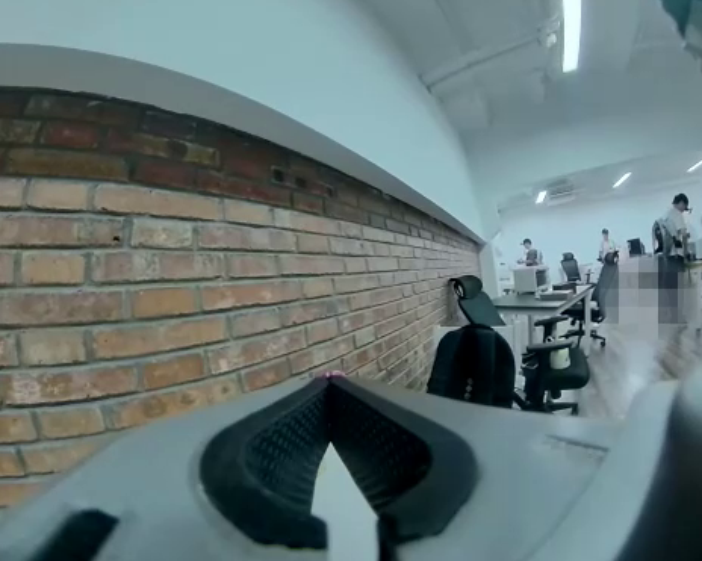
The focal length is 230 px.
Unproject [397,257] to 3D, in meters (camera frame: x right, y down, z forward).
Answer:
(0.196, -0.095, 0.966)

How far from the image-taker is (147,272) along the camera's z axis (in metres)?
0.287

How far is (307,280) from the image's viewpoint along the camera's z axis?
566 millimetres

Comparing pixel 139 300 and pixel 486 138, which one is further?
pixel 486 138

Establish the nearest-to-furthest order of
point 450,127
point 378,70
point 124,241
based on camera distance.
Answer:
1. point 124,241
2. point 378,70
3. point 450,127

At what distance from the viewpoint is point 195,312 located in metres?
0.348

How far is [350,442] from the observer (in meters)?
0.088

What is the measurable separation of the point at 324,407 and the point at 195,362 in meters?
0.362

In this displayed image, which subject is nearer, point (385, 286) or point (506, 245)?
point (385, 286)

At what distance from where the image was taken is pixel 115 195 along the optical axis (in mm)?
243

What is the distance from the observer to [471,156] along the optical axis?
2880 mm

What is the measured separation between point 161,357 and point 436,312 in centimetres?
127.9

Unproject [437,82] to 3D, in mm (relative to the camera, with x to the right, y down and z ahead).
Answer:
(845, -1769, 1628)

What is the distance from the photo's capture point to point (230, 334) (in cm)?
39.5

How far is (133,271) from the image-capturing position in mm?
269

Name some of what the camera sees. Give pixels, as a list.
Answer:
- brick wall (58,263)

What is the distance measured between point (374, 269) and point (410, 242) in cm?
38.7

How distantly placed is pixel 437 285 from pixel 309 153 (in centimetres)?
110.0
